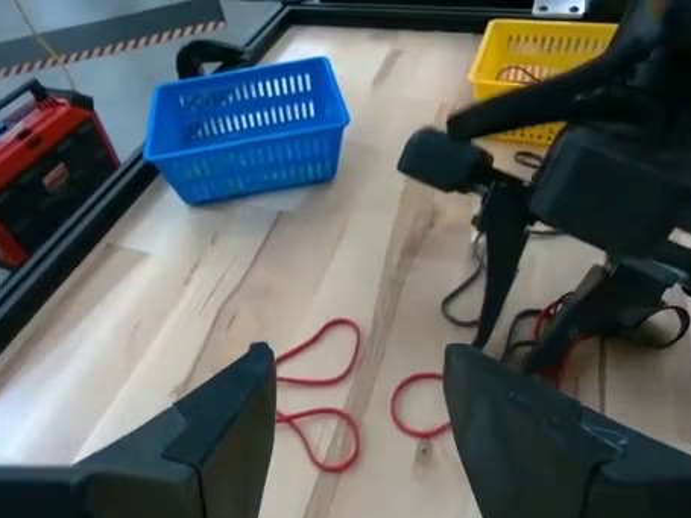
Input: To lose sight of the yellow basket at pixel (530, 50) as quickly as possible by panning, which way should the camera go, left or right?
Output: left
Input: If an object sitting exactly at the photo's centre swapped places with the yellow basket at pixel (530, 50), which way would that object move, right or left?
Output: right
